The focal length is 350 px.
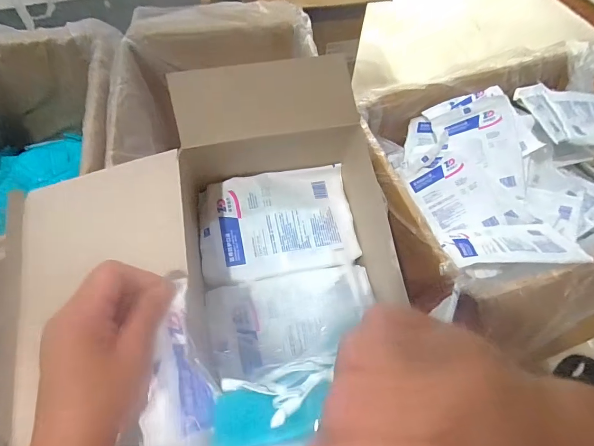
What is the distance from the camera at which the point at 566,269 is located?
510 mm

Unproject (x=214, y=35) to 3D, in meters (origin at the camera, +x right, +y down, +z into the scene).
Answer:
(-0.195, -0.442, 0.810)

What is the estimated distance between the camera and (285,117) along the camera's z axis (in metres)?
0.357

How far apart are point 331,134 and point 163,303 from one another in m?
0.243

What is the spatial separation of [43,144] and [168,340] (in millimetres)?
961

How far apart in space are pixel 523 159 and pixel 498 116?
92 millimetres

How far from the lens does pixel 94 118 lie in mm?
646

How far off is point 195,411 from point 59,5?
6.538ft

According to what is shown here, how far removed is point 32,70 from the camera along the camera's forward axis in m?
0.830

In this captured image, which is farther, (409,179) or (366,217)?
(409,179)

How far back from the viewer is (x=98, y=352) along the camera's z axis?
0.674ft

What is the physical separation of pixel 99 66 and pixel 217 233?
582 mm

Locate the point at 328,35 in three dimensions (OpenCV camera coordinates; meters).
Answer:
(0.117, -0.715, 1.339)

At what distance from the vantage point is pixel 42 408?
19.2 centimetres

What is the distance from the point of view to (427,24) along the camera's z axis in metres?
1.900

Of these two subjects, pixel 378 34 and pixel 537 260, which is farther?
pixel 378 34

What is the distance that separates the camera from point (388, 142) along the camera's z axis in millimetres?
800

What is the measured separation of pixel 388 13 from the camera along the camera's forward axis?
189.3 cm

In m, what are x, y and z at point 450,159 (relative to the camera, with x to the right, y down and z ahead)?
(0.278, -0.115, 0.651)

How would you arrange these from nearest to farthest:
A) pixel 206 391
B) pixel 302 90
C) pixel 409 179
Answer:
1. pixel 206 391
2. pixel 302 90
3. pixel 409 179

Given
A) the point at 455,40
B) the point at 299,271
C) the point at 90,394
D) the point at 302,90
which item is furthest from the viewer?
the point at 455,40

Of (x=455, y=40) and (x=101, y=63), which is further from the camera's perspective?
(x=455, y=40)

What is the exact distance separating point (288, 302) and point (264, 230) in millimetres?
91
